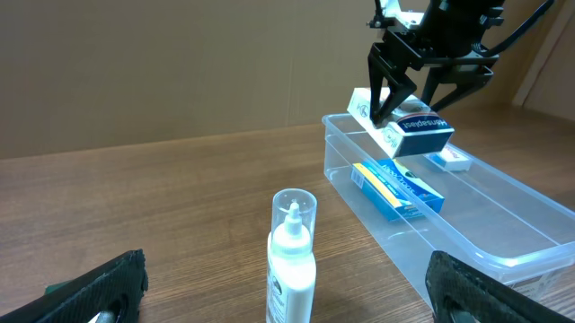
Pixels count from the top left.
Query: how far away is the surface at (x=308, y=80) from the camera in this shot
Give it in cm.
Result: 63.0 cm
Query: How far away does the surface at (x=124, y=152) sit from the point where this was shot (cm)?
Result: 53.2 cm
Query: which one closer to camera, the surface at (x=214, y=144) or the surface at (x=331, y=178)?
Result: The surface at (x=331, y=178)
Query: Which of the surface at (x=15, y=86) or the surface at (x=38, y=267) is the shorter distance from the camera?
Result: The surface at (x=38, y=267)
